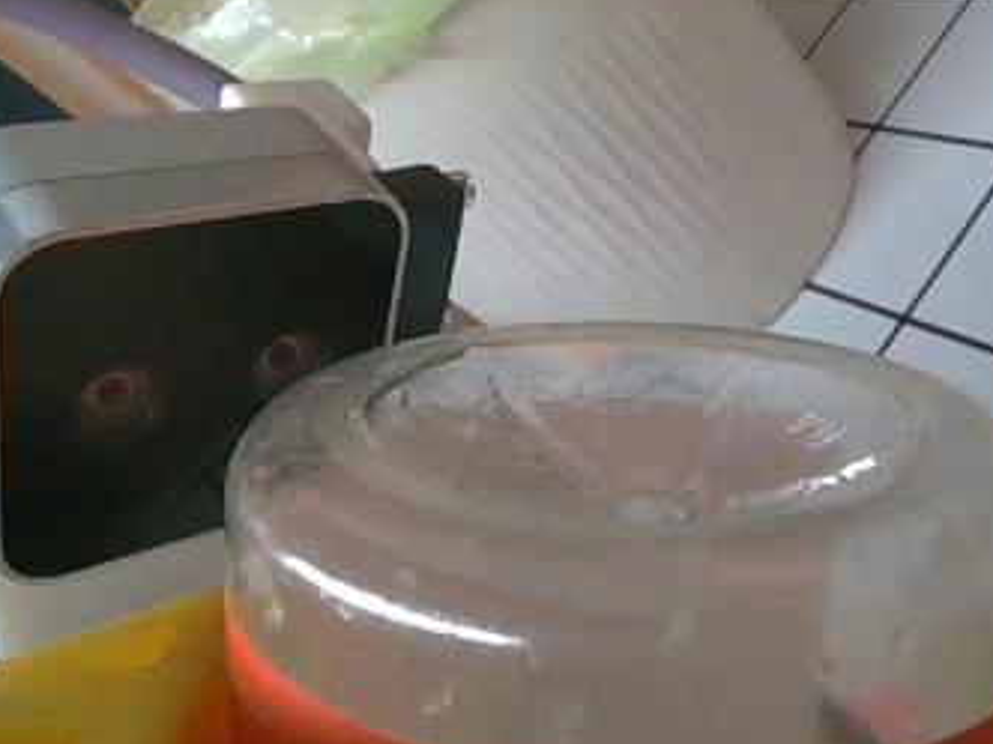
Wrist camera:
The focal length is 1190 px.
How far do I need to slide sideways to line up with the bin @ 548,82? Use centimeters.

left: 2.8 cm

what's the forward distance to the bin @ 548,82 from the fingertips along the approach axis
Use centimeters.

39.9 cm

In the tool frame, where vertically is the bottle @ 638,622 compared with the gripper's line of pointing? Use centimeters.

up: 2.7 cm

